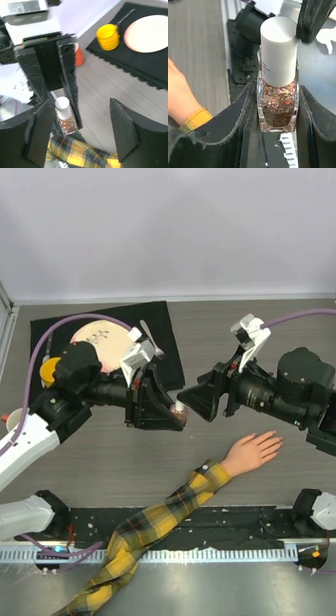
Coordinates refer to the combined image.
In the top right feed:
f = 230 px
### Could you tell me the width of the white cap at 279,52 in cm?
1.4 centimeters.

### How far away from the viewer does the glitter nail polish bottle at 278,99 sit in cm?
10.7 centimeters.

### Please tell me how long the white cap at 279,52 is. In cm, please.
3.0 centimeters.

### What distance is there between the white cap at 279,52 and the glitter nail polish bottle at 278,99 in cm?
2.9 centimeters.

